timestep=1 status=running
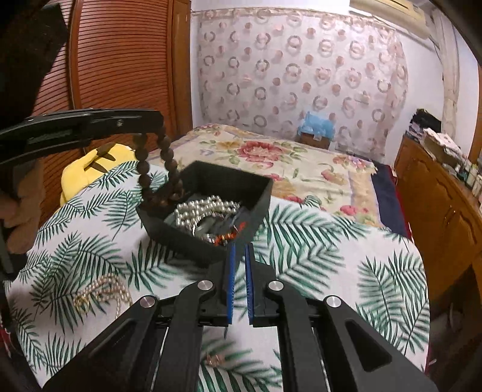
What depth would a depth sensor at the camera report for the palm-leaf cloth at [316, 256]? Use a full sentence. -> Measured from the camera, the palm-leaf cloth at [316, 256] is 21.2 cm away.
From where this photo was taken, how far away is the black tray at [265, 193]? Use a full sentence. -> The image puts the black tray at [265, 193] at a depth of 21.6 cm.
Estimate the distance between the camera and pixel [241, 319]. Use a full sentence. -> In this image, the depth of pixel [241, 319] is roughly 15.5 cm.
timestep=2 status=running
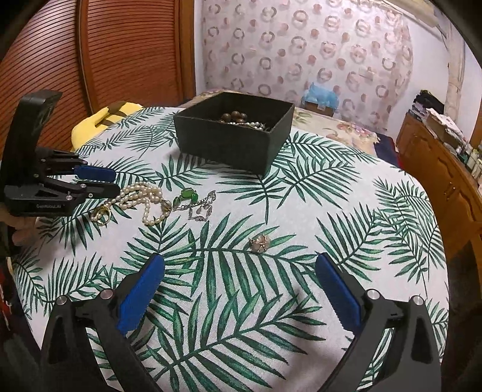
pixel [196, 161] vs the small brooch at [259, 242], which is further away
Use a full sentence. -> Comparing how far pixel [196, 161] and the small brooch at [259, 242] are from the camera, the farther is pixel [196, 161].
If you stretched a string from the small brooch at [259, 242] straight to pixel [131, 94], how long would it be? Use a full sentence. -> A string stretched from the small brooch at [259, 242] to pixel [131, 94] would measure 111.6 cm.
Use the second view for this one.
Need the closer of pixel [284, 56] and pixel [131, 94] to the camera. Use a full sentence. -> For pixel [284, 56] versus pixel [131, 94], closer to the camera is pixel [131, 94].
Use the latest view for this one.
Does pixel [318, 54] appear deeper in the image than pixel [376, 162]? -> Yes
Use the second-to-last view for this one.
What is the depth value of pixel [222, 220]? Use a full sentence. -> Relative to the camera, pixel [222, 220] sits at a depth of 24.8 cm.
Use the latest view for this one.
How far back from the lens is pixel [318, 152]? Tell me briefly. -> Pixel [318, 152] lies at roughly 25.5 cm from the camera.
